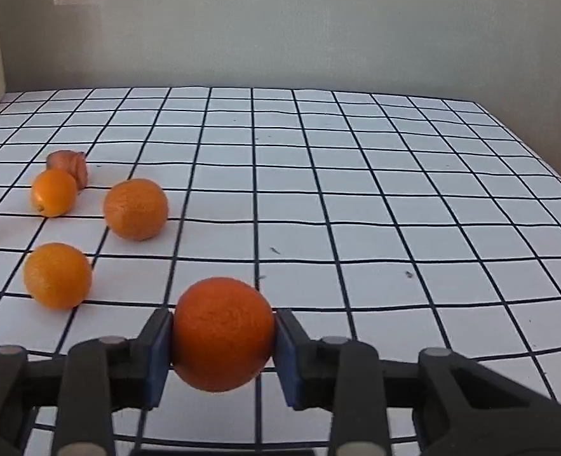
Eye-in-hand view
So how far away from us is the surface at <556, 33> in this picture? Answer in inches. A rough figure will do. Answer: Approximately 21 in
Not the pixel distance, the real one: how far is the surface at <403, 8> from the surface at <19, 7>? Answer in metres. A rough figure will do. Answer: Approximately 0.49 m
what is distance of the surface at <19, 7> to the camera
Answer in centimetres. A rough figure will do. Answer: Approximately 49 cm
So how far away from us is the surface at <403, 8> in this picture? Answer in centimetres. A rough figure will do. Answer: Approximately 53 cm
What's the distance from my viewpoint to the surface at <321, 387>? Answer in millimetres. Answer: Approximately 98 mm
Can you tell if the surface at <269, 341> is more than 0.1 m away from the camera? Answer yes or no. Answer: Yes
